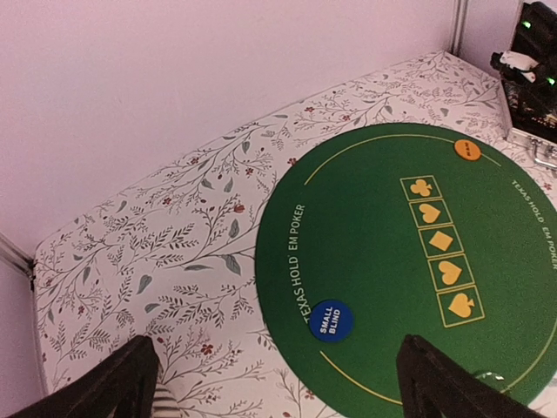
- Let me check the distance from the point at (168,95) to the point at (376,49). Give it in cm. Leave out the unit.
= 45.3
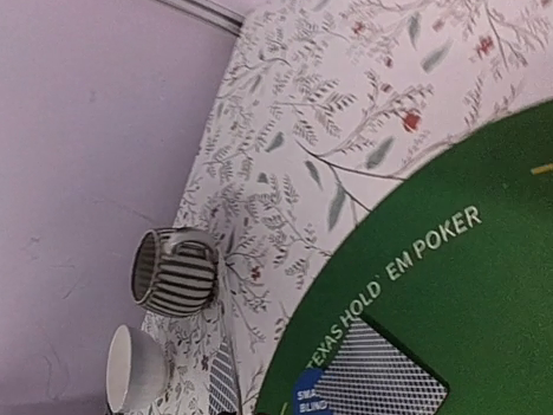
- Let me check the distance from the point at (546,232) to the point at (385,413). Give it in cm. Leave out the unit.
= 13.3
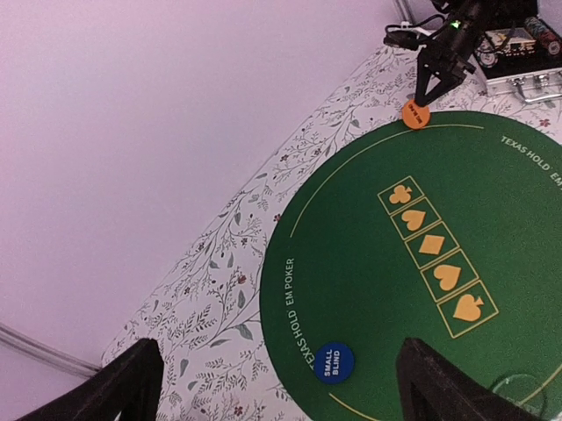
- Let me check the distance from the point at (255,352) to the point at (490,279). Give it in cm. Leave out the unit.
= 30.0
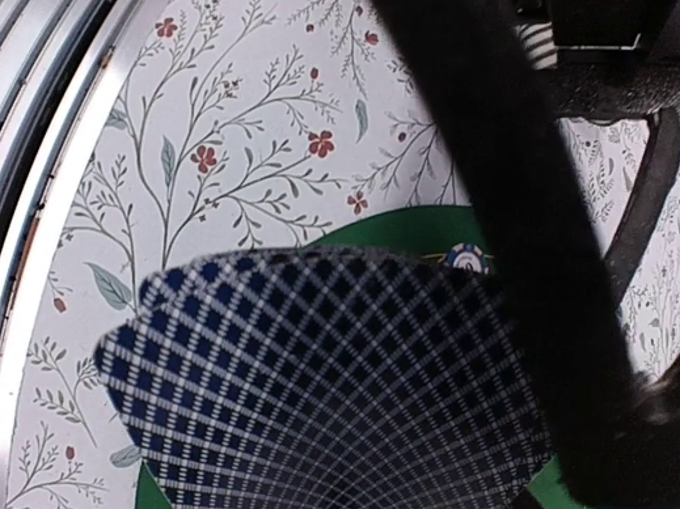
- Let me check the distance from the point at (354,207) to the point at (233,227). Give it in cm. Leave out the unit.
= 8.1
